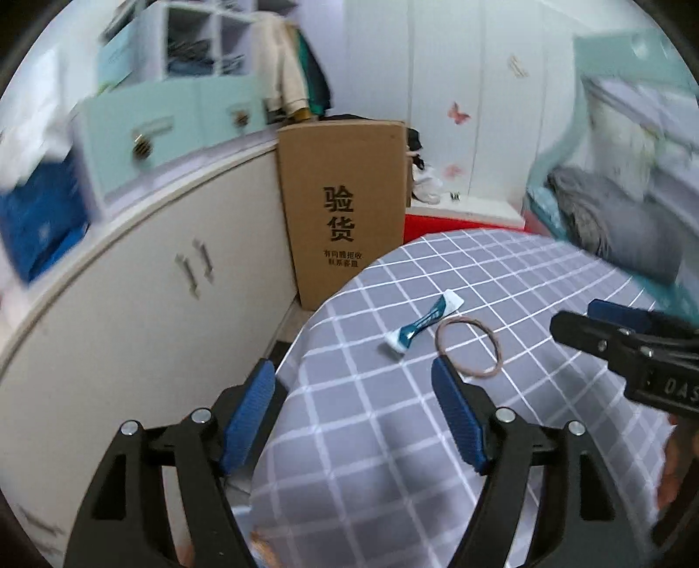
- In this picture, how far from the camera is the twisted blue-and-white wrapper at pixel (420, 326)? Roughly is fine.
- 22 cm
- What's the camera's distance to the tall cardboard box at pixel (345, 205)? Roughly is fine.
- 93 cm
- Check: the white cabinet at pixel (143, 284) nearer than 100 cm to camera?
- Yep
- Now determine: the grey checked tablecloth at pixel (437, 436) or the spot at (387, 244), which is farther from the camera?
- The spot at (387, 244)
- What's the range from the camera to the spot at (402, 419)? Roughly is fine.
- 17 cm
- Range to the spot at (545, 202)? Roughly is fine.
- 118 cm
